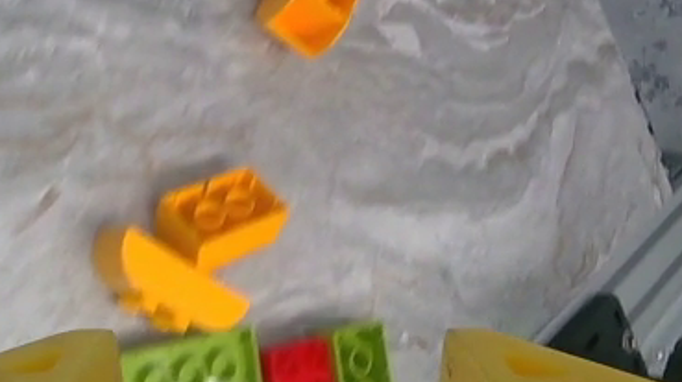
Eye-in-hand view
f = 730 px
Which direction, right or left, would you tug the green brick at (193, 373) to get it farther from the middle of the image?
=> left
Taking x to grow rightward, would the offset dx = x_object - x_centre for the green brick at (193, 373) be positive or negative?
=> negative
